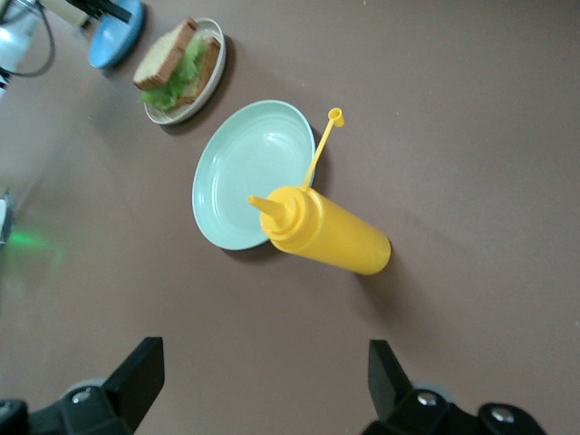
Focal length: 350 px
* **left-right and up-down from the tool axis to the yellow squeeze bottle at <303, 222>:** 1.9 centimetres to the right and 5.0 centimetres up
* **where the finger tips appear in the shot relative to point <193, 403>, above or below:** above
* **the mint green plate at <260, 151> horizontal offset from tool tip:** 2.8 centimetres to the left
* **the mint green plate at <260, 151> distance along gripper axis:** 31.6 centimetres
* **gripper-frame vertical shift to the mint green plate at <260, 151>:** 11.3 centimetres up
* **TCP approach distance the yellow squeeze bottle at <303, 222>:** 6.9 centimetres
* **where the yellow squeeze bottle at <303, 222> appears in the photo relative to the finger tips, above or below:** above
